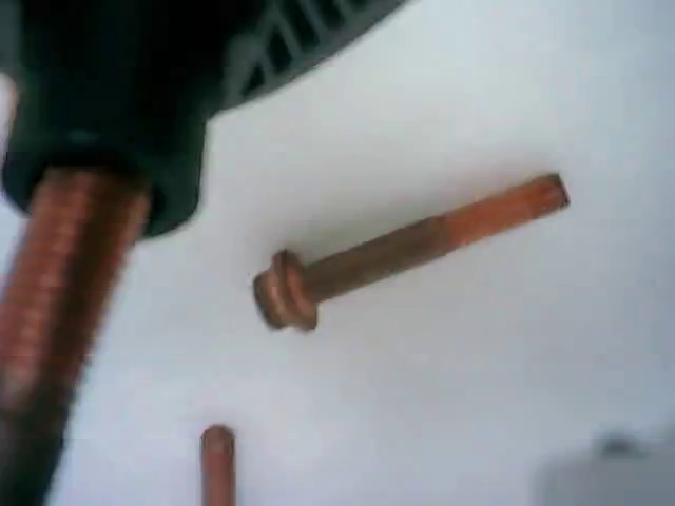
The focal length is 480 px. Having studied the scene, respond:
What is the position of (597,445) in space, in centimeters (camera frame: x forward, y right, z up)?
(22.1, 12.2, -9.2)

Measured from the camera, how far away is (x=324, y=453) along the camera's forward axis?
21.0 centimetres

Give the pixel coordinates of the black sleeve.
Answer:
(100,148)

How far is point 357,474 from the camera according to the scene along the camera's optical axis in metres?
0.20

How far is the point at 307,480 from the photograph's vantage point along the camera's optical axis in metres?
0.20

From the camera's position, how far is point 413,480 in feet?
0.67

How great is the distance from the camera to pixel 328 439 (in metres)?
0.21

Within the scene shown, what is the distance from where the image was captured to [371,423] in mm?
220

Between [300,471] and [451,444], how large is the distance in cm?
6.9

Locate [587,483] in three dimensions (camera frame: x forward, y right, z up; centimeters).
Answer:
(20.8, 11.2, -10.3)

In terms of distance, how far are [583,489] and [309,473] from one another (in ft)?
0.39

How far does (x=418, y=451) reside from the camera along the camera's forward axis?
213 millimetres

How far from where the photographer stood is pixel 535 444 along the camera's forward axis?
219 millimetres

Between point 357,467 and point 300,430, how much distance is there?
29 millimetres
